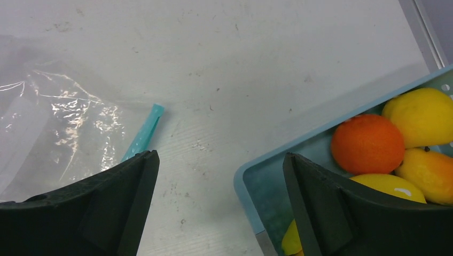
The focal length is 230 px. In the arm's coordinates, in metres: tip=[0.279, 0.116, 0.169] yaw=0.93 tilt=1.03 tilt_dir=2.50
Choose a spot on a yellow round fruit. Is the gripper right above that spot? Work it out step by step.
Yellow round fruit: pixel (392, 185)
Going straight down, the gripper lands at: (221, 160)
Gap right in the image ≈ 0.178 m
Gap up in the image ≈ -0.028 m
Image right, in the arm's axes = (cos(yaw), sin(yaw)) = (cos(0.93), sin(0.93)) = (0.598, 0.802)
Image up, in the arm's axes = (-sin(yaw), cos(yaw)) = (-0.802, 0.598)
Move = gap right × image right + gap up × image up = 0.178 × (0.598, 0.802) + (-0.028) × (-0.802, 0.598) = (0.129, 0.126) m
Target = tip + move = (0.279, 0.116) + (0.129, 0.126) = (0.408, 0.242) m
Length of the move = √(0.129² + 0.126²) = 0.180 m
Lined up (within 0.02 m)? 0.180 ≥ 0.02, so no
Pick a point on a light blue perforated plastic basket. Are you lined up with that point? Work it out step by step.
Light blue perforated plastic basket: pixel (260, 186)
Going straight down, the gripper lands at: (221, 160)
Gap right in the image ≈ 0.051 m
Gap up in the image ≈ -0.035 m
Image right, in the arm's axes = (cos(yaw), sin(yaw)) = (cos(0.93), sin(0.93)) = (0.598, 0.802)
Image up, in the arm's axes = (-sin(yaw), cos(yaw)) = (-0.802, 0.598)
Move = gap right × image right + gap up × image up = 0.051 × (0.598, 0.802) + (-0.035) × (-0.802, 0.598) = (0.059, 0.020) m
Target = tip + move = (0.279, 0.116) + (0.059, 0.020) = (0.338, 0.136) m
Length of the move = √(0.059² + 0.020²) = 0.062 m
Lined up (within 0.02 m)? 0.062 ≥ 0.02, so no
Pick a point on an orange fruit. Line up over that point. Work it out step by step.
Orange fruit: pixel (367, 144)
Going straight down, the gripper lands at: (221, 160)
Gap right in the image ≈ 0.161 m
Gap up in the image ≈ 0.015 m
Image right, in the arm's axes = (cos(yaw), sin(yaw)) = (cos(0.93), sin(0.93)) = (0.598, 0.802)
Image up, in the arm's axes = (-sin(yaw), cos(yaw)) = (-0.802, 0.598)
Move = gap right × image right + gap up × image up = 0.161 × (0.598, 0.802) + 0.015 × (-0.802, 0.598) = (0.084, 0.138) m
Target = tip + move = (0.279, 0.116) + (0.084, 0.138) = (0.363, 0.254) m
Length of the move = √(0.084² + 0.138²) = 0.162 m
Lined up before moving (within 0.02 m)? 0.162 ≥ 0.02, so no
